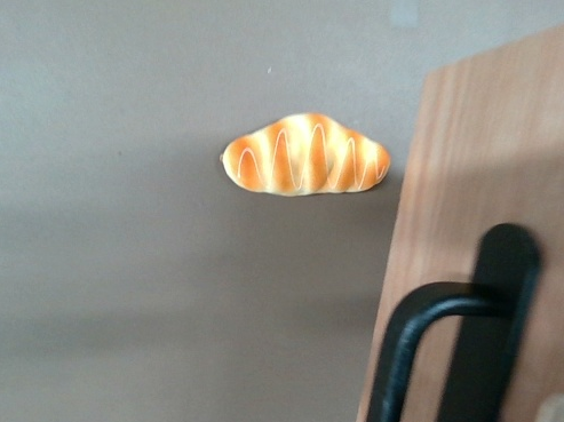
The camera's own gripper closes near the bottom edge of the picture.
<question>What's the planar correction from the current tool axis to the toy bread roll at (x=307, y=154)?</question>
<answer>right by 0.9 in, up by 4.3 in</answer>
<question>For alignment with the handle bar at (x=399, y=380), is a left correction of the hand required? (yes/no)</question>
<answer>no</answer>
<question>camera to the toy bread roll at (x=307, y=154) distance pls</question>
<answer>about 13.1 in</answer>
